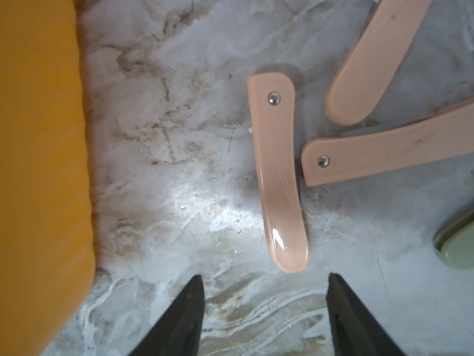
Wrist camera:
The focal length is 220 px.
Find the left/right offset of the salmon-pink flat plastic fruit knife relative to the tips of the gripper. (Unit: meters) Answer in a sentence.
Seen from the wrist camera, the salmon-pink flat plastic fruit knife is offset from the fingertips by 0.005 metres to the right.
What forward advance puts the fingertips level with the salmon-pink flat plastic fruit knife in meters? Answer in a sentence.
Moving straight along its axis, the tool tip reaches the level of the salmon-pink flat plastic fruit knife after 0.033 metres.
